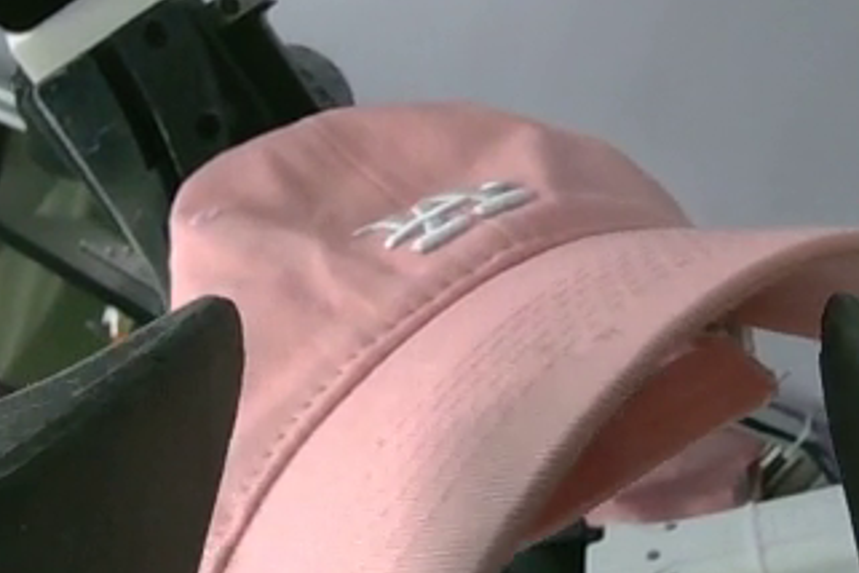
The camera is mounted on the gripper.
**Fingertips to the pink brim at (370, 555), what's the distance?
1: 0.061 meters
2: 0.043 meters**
2

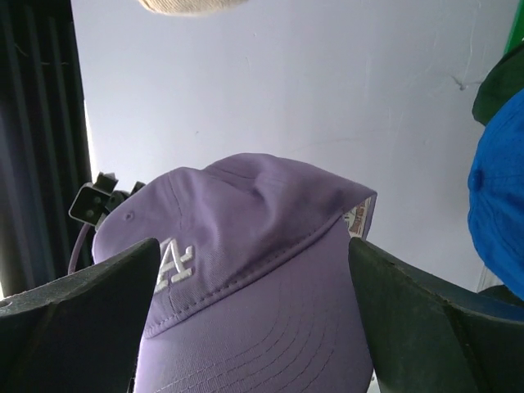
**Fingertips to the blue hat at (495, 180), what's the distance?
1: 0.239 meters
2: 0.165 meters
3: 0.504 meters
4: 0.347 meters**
2

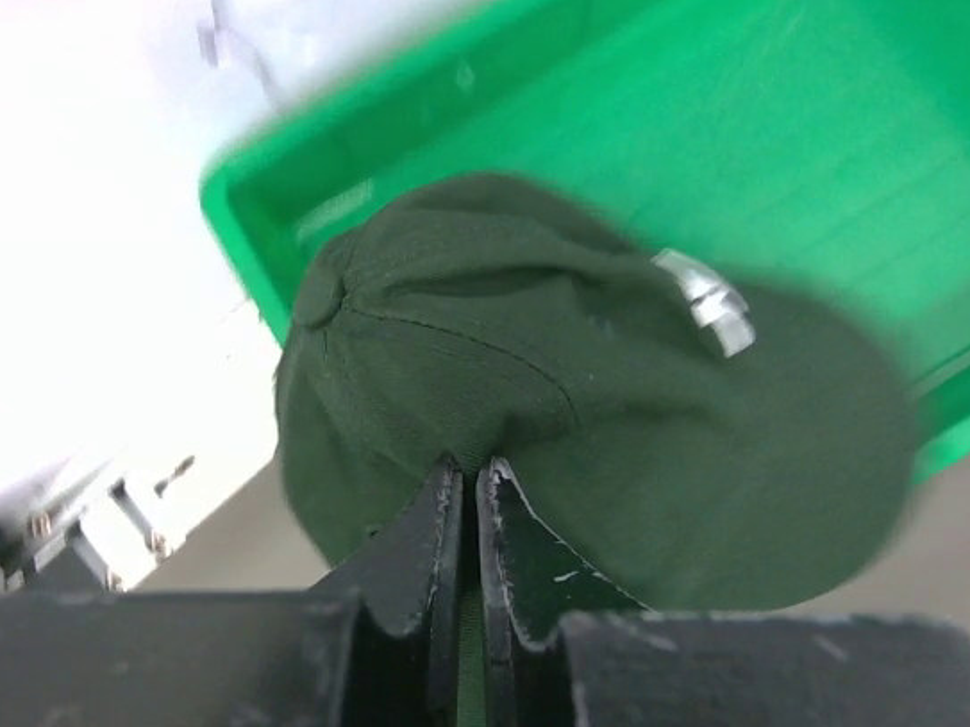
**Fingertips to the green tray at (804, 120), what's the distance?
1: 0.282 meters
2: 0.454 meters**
1

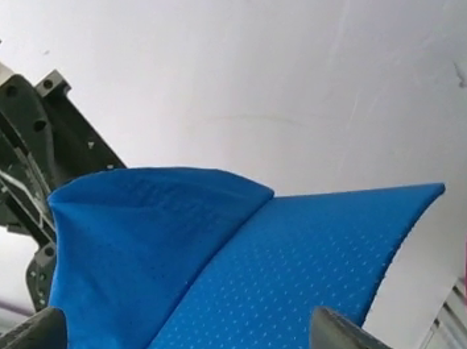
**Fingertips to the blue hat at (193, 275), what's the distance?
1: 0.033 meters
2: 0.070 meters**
2

